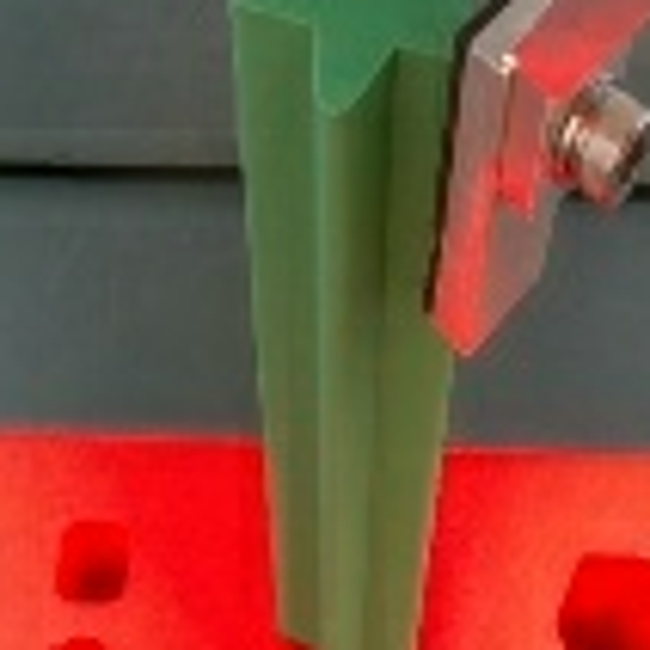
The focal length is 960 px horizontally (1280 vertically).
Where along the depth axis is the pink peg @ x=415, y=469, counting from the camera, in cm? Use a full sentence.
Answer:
I'd need a view that shows the pink peg, and this one doesn't.
